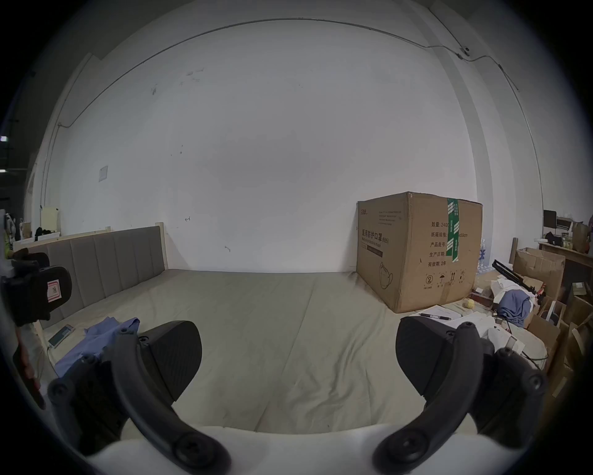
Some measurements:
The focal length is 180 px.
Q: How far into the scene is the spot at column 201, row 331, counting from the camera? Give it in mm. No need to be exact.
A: 503 millimeters
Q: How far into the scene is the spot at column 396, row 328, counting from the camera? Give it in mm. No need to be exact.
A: 515 millimeters
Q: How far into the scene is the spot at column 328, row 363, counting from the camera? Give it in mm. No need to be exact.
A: 395 millimeters
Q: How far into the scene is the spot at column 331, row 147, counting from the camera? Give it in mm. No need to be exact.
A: 1115 millimeters
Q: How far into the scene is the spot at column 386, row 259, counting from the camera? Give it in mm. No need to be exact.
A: 751 millimeters
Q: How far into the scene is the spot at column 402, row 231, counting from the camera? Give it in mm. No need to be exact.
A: 615 millimeters
